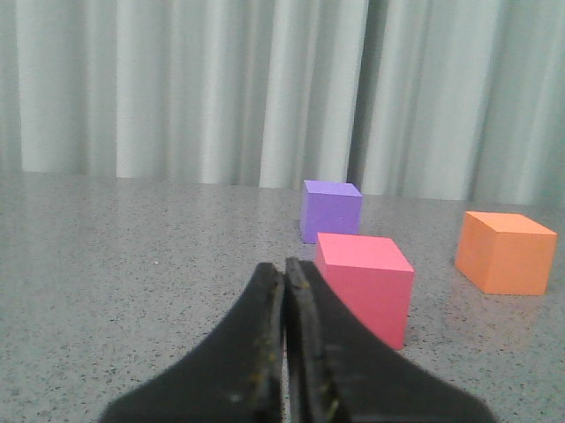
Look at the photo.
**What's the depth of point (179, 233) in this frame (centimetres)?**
48.6

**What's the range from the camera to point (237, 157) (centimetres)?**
74.2

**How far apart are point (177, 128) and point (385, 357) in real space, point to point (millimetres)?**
695

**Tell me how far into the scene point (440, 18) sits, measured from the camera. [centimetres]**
70.0

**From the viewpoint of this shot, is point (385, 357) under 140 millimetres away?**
Yes

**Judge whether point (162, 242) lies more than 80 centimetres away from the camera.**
No

